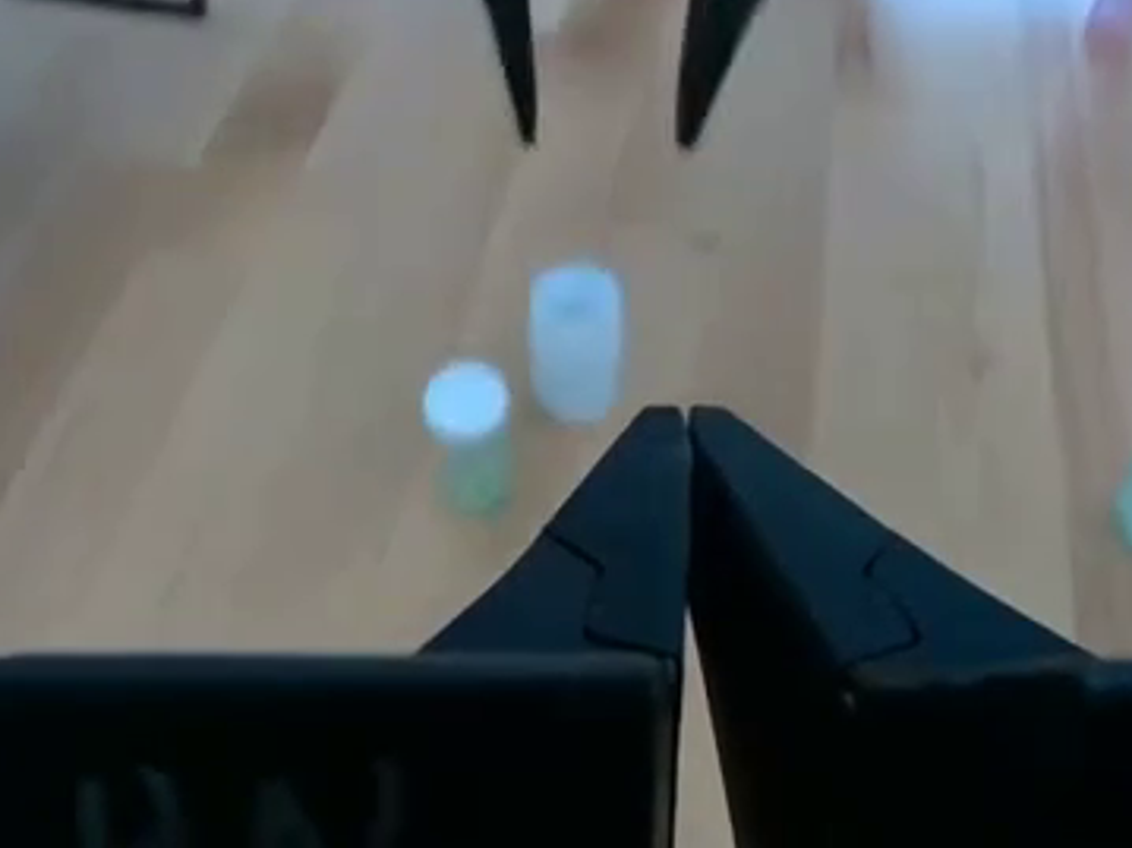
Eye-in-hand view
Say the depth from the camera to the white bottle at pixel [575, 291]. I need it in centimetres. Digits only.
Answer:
35.1
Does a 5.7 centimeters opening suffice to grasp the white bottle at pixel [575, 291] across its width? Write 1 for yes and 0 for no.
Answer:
1
